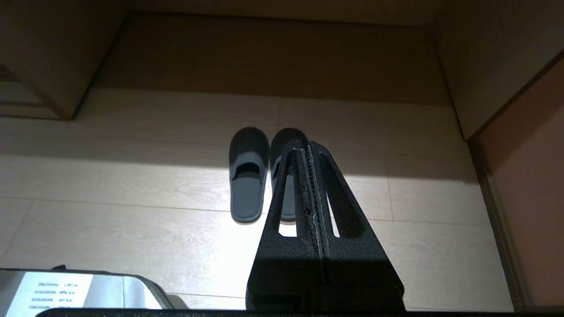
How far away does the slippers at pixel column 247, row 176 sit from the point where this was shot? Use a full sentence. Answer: The scene depth at the slippers at pixel column 247, row 176 is 75.7 centimetres.
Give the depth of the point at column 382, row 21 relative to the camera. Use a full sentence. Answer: The scene depth at the point at column 382, row 21 is 107.7 centimetres.
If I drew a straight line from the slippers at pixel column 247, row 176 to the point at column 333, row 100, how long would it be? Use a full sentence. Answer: The distance of the slippers at pixel column 247, row 176 from the point at column 333, row 100 is about 37.6 centimetres.
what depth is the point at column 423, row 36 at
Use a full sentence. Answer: The point at column 423, row 36 has a depth from the camera of 106.2 centimetres.
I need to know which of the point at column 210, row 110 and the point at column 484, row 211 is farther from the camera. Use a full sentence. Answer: In this photo, of the point at column 210, row 110 and the point at column 484, row 211, the more distant one is the point at column 210, row 110.
